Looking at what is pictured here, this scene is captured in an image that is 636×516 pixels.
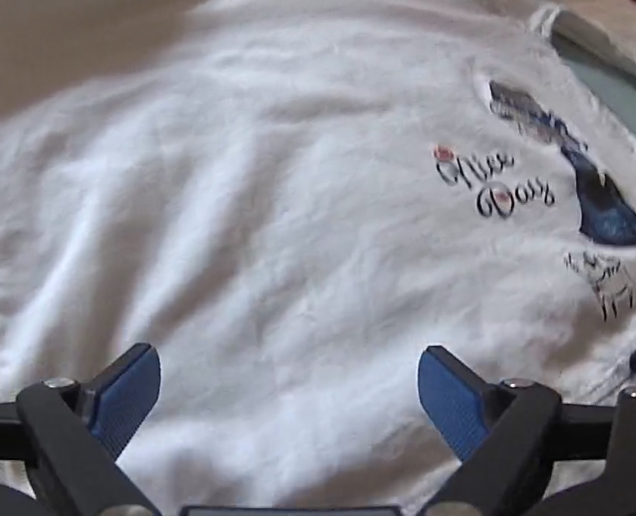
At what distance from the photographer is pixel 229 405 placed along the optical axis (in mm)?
182

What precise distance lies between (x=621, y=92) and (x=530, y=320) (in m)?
0.353

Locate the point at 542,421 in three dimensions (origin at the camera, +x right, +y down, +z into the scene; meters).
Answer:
(0.038, 0.028, 0.086)

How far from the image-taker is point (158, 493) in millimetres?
156

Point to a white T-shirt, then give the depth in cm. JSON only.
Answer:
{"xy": [237, 199], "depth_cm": 23.8}

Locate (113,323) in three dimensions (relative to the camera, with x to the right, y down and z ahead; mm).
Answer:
(-72, 24, 186)

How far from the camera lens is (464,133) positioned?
1.069 feet

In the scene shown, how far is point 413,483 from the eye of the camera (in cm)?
18.3

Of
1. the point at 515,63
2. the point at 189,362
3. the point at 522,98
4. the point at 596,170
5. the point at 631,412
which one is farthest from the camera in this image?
the point at 515,63

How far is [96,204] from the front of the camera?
214 mm

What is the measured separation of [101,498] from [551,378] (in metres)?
0.210

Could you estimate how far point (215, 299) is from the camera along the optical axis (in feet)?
0.674

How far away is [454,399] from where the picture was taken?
0.123 meters

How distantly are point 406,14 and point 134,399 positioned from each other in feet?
1.243

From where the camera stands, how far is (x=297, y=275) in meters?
0.222

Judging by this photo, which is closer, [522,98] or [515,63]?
[522,98]

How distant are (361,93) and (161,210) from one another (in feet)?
0.502

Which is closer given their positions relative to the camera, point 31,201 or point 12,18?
point 31,201
